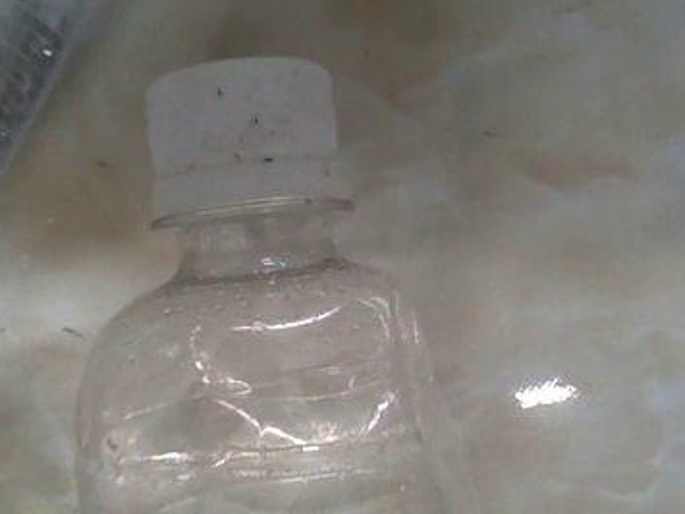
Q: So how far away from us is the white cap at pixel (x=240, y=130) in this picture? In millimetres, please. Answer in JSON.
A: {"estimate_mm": 109}
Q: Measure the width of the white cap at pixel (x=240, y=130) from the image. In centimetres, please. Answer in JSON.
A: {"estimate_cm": 2.0}
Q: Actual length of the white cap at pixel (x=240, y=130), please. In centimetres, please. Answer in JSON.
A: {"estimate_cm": 2.9}
